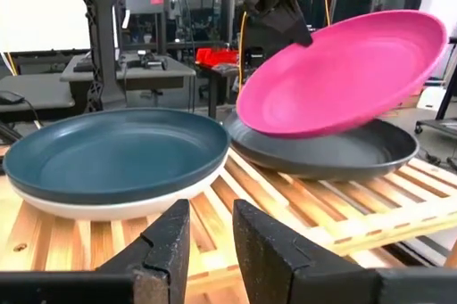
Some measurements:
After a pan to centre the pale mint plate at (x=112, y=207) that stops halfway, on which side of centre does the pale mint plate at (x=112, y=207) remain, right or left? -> left
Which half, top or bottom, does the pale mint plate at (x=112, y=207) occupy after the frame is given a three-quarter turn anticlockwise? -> top
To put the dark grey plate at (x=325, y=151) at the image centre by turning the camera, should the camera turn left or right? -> right
